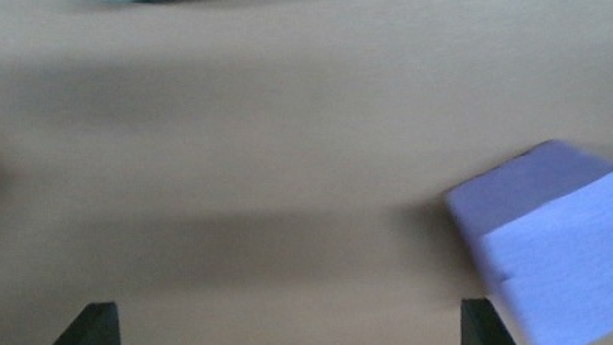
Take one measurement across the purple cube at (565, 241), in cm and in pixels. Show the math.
Physical span ≈ 8.0 cm
Endpoints: (522, 155), (610, 332)
Span in the image = √((610 − 522)² + (332 − 155)²) = 198 px
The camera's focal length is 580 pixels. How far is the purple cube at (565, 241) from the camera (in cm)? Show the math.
Depth = focal length × physical span ÷ span in the image = 580 × 8.0 ÷ 198 = 23.4 cm
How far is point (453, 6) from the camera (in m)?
0.26
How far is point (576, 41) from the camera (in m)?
0.27
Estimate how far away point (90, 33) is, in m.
0.26
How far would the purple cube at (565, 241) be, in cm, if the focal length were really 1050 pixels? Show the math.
Depth = focal length × physical span ÷ span in the image = 1050 × 8.0 ÷ 198 = 42.4 cm
